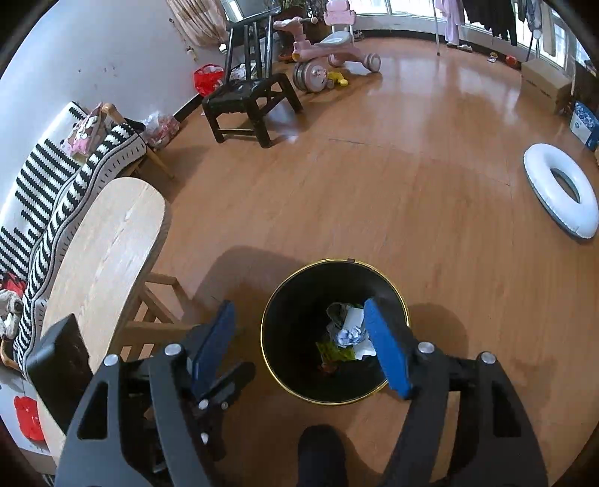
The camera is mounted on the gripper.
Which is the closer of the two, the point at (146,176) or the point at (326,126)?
the point at (326,126)
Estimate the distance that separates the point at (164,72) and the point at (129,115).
roughly 508 millimeters
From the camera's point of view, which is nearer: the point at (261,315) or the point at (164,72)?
the point at (261,315)
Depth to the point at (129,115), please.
roughly 1234 millimeters
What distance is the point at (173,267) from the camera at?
roughly 849 millimeters
